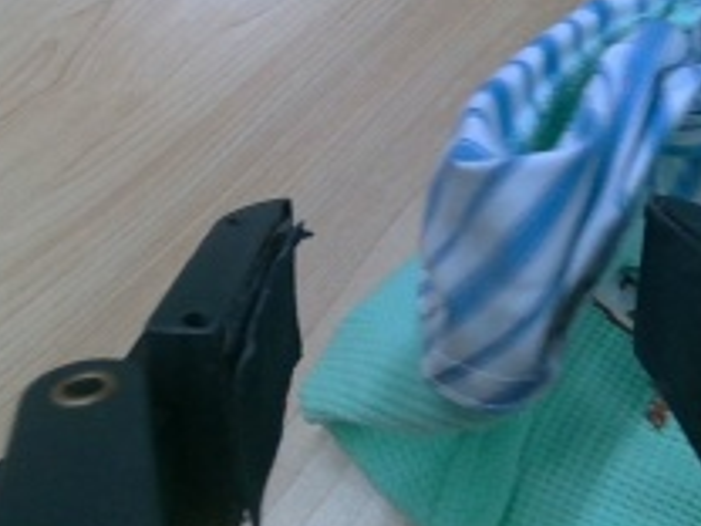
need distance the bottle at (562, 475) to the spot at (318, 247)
I don't see any bottle in this image.
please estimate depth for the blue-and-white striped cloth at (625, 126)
~9.3 cm
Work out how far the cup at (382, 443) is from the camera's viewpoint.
The camera can't see the cup from here.
